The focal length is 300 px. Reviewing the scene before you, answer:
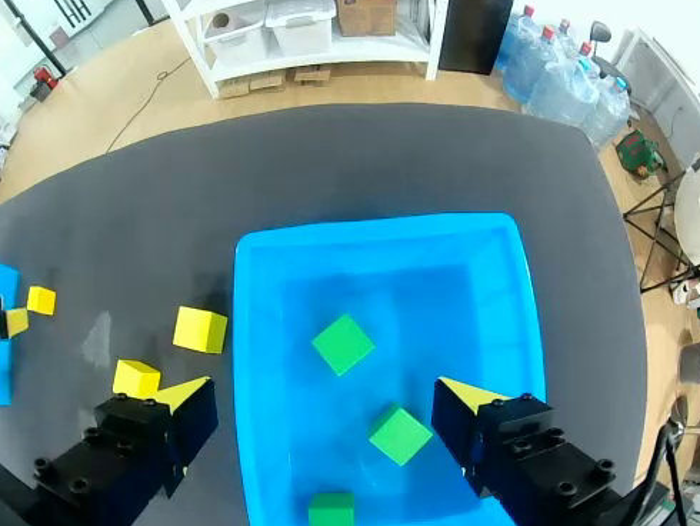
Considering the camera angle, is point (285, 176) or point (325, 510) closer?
point (325, 510)

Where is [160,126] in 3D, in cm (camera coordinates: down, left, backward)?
(-75.0, 99.8, -126.7)

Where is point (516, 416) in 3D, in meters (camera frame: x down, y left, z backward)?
(0.042, -0.047, -0.066)

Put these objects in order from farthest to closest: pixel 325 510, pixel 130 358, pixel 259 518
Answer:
pixel 130 358 → pixel 325 510 → pixel 259 518

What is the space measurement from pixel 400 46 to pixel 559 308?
1406 mm

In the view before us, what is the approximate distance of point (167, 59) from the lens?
1.53 metres

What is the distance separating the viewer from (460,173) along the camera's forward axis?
25.9 centimetres

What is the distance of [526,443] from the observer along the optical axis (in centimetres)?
5.9

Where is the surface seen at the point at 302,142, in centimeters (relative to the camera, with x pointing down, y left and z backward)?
(-11.9, 4.6, -27.8)

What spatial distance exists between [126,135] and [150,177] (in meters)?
1.60

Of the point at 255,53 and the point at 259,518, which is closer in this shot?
the point at 259,518

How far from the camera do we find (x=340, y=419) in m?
0.20

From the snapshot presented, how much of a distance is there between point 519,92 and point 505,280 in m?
1.48

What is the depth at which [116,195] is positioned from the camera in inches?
10.98

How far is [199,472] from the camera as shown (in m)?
0.18

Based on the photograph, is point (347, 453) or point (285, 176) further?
point (285, 176)

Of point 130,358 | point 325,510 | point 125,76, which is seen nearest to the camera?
point 325,510

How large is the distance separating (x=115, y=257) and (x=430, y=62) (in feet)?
4.79

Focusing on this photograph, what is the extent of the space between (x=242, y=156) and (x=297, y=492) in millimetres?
307

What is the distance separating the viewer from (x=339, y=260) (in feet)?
0.64

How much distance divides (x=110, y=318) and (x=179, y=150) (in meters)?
0.20

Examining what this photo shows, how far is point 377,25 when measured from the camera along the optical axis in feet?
3.59

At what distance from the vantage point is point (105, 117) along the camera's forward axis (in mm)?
1383
